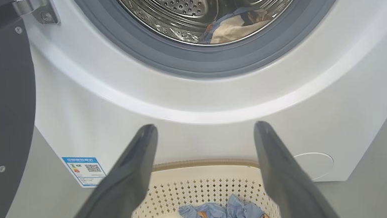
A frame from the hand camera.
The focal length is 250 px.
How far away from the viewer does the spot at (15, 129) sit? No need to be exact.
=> 28 cm
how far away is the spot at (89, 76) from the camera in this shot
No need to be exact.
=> 36 cm
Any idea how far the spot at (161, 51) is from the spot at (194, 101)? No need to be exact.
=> 10 cm
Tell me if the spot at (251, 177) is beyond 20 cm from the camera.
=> yes
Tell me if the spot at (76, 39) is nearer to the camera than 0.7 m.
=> yes
